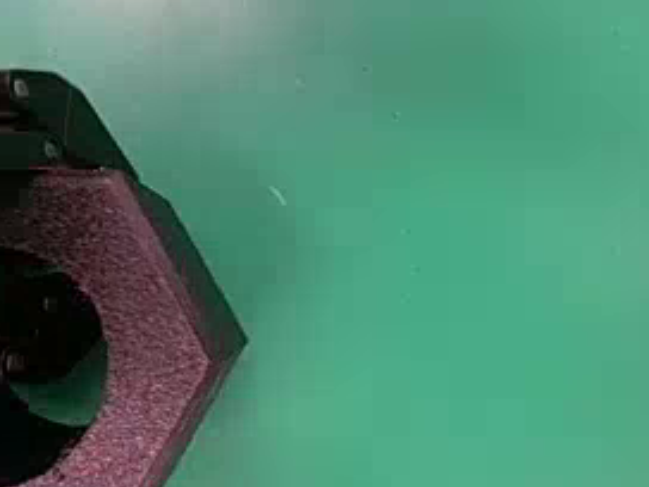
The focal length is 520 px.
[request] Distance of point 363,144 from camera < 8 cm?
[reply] No.
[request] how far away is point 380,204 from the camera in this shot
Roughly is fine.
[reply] Looks like 20 cm.
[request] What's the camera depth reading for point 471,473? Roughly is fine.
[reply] Approximately 23 cm.
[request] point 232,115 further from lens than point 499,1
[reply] No.
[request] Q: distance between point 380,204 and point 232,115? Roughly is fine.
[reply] approx 7 cm
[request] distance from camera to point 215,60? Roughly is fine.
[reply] Point 215,60 sits about 18 cm away.
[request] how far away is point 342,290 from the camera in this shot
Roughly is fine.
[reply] 20 cm.
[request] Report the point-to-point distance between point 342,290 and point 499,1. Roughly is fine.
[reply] I'd say 14 cm.
